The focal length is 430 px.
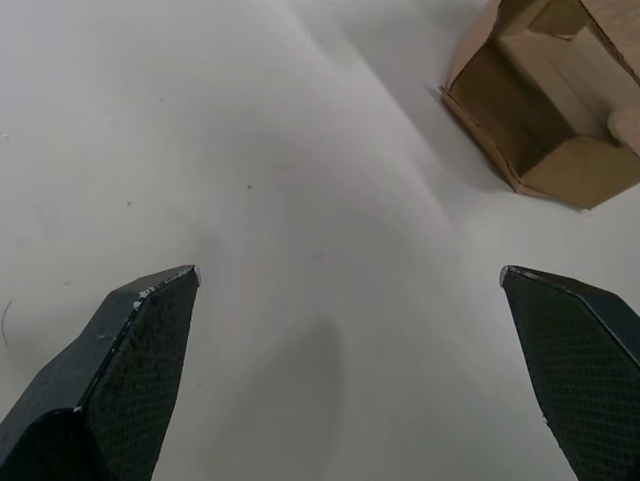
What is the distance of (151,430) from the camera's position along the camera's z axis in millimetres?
72

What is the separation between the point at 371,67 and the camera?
6.82 inches

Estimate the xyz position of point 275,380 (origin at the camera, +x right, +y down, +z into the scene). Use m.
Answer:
(-0.011, 0.035, 0.109)

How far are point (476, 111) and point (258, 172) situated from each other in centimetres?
9.6

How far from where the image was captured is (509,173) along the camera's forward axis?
16.9 cm

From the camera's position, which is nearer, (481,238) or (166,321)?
(166,321)

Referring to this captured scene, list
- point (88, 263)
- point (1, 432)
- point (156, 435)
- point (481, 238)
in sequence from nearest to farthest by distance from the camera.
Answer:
point (1, 432) < point (156, 435) < point (88, 263) < point (481, 238)

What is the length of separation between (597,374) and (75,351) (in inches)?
3.17

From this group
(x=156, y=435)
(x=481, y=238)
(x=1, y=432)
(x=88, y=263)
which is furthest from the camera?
(x=481, y=238)

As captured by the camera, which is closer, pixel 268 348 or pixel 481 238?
pixel 268 348

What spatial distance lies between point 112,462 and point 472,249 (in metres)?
0.127

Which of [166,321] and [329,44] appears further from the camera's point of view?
[329,44]

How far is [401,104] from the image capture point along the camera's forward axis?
17.2cm

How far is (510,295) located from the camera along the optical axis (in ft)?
0.336

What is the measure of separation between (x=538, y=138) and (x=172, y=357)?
0.160 metres

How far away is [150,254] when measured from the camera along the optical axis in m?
0.115

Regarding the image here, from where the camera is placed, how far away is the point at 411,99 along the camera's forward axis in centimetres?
17.5

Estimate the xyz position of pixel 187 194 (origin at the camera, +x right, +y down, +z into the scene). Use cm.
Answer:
(-3.8, -1.3, 12.6)

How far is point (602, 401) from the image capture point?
0.220 feet

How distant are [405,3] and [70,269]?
177mm

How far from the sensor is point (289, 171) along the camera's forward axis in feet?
0.460

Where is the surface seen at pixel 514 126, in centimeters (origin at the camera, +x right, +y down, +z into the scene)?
(7.8, -4.6, 17.5)

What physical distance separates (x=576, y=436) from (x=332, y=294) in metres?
0.069
